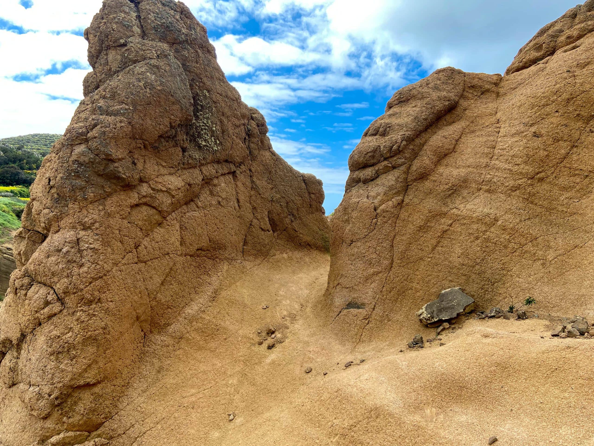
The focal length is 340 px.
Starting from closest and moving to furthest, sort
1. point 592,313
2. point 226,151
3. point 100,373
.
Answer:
point 592,313 → point 100,373 → point 226,151

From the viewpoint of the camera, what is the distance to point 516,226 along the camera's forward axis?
21.2 feet

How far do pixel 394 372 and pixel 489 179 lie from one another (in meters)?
4.49

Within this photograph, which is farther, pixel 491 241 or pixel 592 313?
pixel 491 241

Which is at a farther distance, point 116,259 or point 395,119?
point 395,119

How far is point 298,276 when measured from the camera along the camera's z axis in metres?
10.8

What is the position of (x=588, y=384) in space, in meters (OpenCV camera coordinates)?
(3.17, 1.75, 3.73)

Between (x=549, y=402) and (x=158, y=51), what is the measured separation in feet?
31.7

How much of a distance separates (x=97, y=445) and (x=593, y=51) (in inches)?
466

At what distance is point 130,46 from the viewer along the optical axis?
7.96m

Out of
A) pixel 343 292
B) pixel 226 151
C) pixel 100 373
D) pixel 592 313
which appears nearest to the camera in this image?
pixel 592 313

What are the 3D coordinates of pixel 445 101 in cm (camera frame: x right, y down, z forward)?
(364, -297, 840)

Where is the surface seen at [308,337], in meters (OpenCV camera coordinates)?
(0.25, 2.58, 7.75)

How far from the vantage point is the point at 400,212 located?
7.75m

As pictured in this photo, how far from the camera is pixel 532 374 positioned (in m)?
4.12

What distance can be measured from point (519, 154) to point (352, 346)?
5162mm

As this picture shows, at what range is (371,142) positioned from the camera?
864cm

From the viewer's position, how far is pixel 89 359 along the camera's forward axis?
604cm

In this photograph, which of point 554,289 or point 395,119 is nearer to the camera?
point 554,289

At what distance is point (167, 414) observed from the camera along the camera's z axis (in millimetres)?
6113

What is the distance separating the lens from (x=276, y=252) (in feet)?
37.3

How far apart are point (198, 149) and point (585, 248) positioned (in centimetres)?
852

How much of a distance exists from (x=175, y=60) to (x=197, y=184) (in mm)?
3092
